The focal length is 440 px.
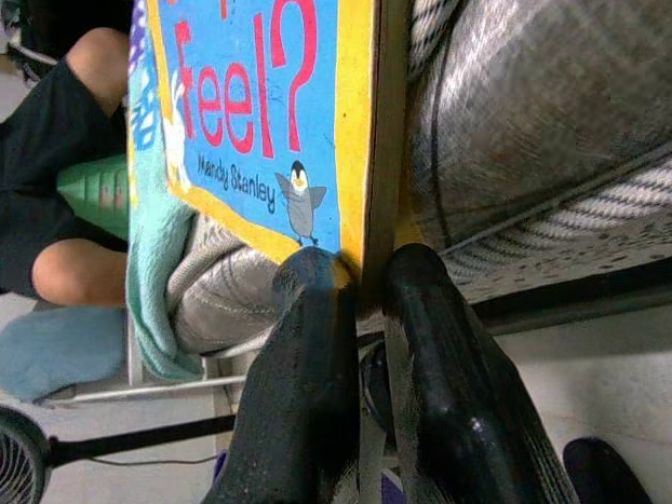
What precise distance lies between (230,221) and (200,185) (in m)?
0.032

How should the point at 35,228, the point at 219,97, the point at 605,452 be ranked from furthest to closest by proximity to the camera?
the point at 35,228 → the point at 605,452 → the point at 219,97

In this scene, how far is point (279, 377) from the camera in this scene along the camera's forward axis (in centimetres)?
6.2

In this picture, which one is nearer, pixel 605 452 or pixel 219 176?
pixel 219 176

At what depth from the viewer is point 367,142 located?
0.084 meters

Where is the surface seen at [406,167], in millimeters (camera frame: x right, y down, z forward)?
(14, -17, 87)

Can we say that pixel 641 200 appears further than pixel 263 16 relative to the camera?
No

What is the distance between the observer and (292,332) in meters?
0.068

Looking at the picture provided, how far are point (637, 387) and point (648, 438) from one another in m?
0.057

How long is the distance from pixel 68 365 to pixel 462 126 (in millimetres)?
1069

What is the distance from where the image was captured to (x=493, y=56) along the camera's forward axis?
6.6 cm

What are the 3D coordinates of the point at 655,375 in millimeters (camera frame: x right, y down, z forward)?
(366, 141, 506)

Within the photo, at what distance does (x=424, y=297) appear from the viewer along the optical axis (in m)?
0.073

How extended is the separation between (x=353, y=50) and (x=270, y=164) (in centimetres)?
5.2

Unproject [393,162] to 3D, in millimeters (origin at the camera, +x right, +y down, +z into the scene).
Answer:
(11, -18, 87)

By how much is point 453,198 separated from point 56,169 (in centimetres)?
107.5

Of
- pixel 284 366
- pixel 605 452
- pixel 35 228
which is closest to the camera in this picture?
pixel 284 366

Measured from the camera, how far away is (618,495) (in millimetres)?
508

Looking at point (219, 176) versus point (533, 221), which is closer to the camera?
point (533, 221)

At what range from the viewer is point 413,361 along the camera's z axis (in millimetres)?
66

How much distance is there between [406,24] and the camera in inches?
2.93

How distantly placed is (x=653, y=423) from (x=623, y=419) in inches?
1.23

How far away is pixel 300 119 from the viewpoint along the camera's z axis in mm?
107
